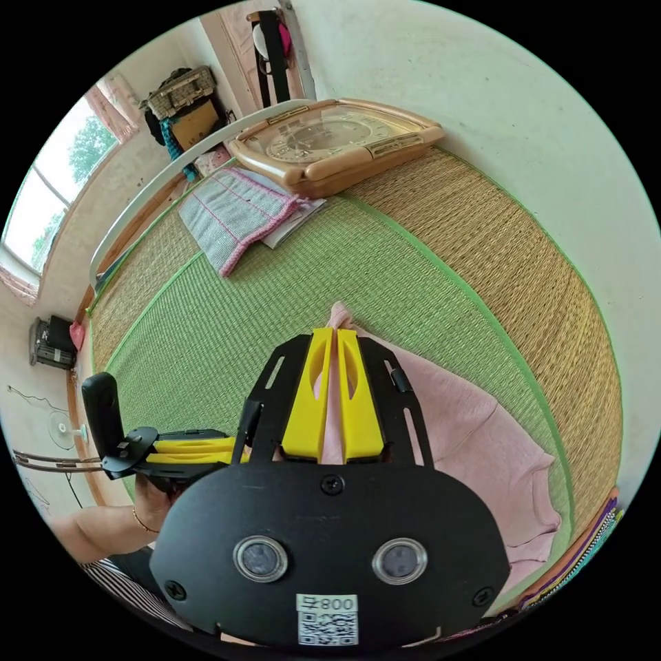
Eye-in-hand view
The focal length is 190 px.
The distance between the camera and the surface at (345, 248) comes out to 0.207 m.
The estimated depth of the surface at (283, 206) from the camera is 0.220 m.
Along the camera's viewing axis, the surface at (467, 337) is 0.164 m out.
Seen from the camera, the surface at (470, 272) lies at a depth of 0.178 m.
The distance from the camera to the surface at (477, 268) is 0.178 m.
Measured from the camera, the surface at (410, 345) is 0.172 m away.
